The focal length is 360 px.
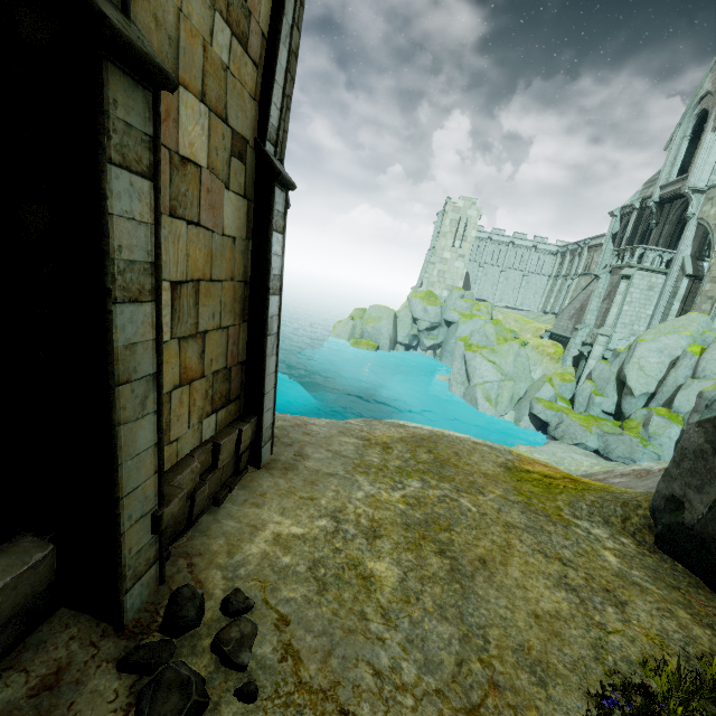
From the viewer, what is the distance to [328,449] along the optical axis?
9.17 m

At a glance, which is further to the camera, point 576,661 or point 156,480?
point 576,661

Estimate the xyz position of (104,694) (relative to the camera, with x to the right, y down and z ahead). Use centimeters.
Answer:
(-240, 318, 339)

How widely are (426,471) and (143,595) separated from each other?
654 centimetres

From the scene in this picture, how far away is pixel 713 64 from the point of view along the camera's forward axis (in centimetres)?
2488

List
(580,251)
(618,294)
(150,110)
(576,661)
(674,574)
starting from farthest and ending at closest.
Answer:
(580,251)
(618,294)
(674,574)
(576,661)
(150,110)

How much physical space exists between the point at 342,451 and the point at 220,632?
5336 millimetres

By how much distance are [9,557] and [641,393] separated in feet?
90.6

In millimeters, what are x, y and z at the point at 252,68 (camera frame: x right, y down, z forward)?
(-1697, -4642, 5746)

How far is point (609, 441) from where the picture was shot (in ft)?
68.6

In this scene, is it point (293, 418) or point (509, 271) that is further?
point (509, 271)

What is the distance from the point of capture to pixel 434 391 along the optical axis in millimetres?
35719

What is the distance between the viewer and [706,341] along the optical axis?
2081 centimetres

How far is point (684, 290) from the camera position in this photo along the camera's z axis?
24906mm

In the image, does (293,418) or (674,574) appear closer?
(674,574)

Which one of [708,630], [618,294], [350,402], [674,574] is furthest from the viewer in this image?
[350,402]

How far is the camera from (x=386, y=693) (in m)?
4.02

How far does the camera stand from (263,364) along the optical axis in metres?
7.02

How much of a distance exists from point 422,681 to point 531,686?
142 cm

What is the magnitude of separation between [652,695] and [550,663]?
1.20m

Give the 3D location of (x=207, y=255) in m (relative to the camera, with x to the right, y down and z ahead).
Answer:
(-2.23, -1.51, 5.30)

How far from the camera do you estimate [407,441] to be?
11094 millimetres

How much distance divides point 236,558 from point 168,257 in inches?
171
